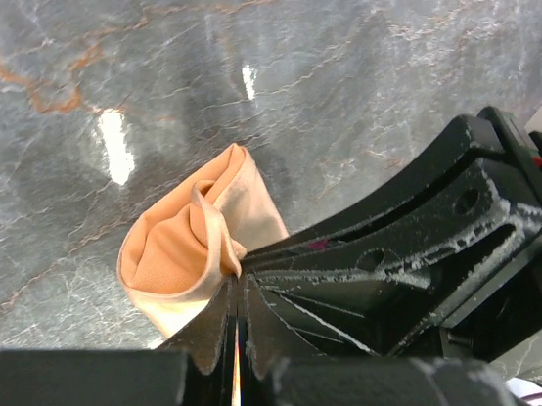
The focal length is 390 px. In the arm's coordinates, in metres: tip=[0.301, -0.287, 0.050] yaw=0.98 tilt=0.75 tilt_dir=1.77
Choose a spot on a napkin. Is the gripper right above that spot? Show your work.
Napkin: at (179, 249)
Where the gripper would land: (191, 249)
Gap right in the picture ≈ -0.017 m
Gap up in the picture ≈ 0.014 m
Picture right, in the arm's axes = (cos(yaw), sin(yaw)) = (cos(0.98), sin(0.98)) = (0.557, 0.830)
Picture up, in the arm's axes = (-sin(yaw), cos(yaw)) = (-0.830, 0.557)
Move = gap right × picture right + gap up × picture up = -0.017 × (0.557, 0.830) + 0.014 × (-0.830, 0.557) = (-0.021, -0.006) m
Target = tip + move = (0.301, -0.287) + (-0.021, -0.006) = (0.280, -0.293) m
Distance to move = √((-0.021)² + (-0.006)²) = 0.022 m
Lined up (within 0.02 m)? 0.022 ≥ 0.02, so no
